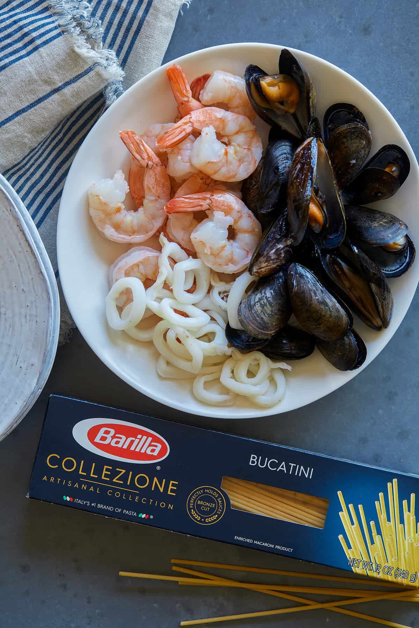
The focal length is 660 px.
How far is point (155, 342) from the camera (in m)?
0.43
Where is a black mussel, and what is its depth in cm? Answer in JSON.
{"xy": [315, 196], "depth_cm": 40.7}
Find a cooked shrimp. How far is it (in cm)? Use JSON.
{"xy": [140, 191], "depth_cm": 43.1}
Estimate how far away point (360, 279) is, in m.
0.42
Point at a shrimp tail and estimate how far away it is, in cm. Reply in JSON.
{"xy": [191, 202], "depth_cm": 41.1}
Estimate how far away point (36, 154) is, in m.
0.45
